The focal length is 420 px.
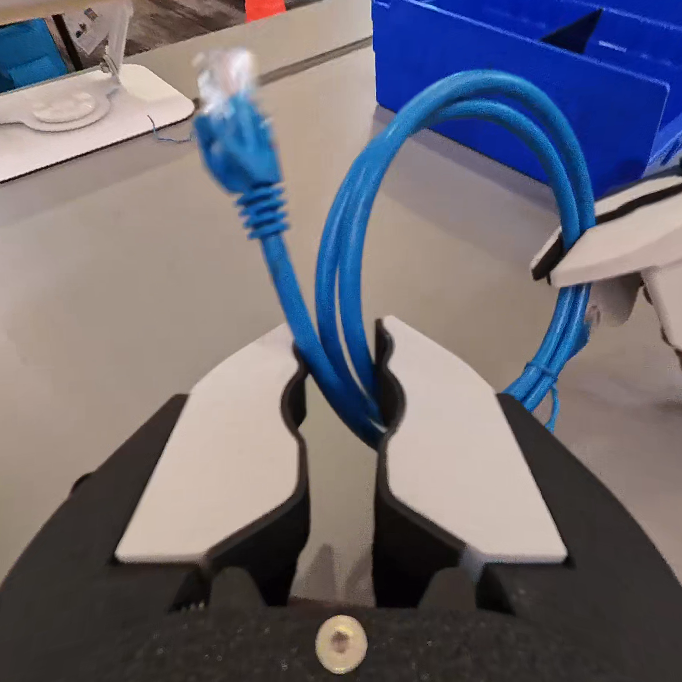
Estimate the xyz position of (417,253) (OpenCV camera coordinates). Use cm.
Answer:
(6.1, -6.7, 32.9)

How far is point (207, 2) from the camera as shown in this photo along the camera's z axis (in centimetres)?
273.3

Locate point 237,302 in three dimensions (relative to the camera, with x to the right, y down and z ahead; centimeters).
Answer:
(-7.2, -2.6, 29.9)

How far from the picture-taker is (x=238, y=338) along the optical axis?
0.279 meters

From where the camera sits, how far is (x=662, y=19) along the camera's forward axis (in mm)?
410

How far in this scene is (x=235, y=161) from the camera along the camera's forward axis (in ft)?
0.311

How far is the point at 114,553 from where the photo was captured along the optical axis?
0.203 ft

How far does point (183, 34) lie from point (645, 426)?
2.957 m

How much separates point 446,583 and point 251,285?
274mm

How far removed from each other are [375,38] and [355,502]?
0.434 meters

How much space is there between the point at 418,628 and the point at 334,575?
164mm

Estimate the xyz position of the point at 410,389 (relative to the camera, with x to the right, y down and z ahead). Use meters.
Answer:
(0.016, 0.012, 0.095)

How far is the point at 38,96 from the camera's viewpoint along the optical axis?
1.552ft

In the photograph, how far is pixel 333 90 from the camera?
1.639 ft

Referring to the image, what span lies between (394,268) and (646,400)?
184 millimetres

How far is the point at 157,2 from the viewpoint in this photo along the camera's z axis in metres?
2.702

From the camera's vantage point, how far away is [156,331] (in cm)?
28.3
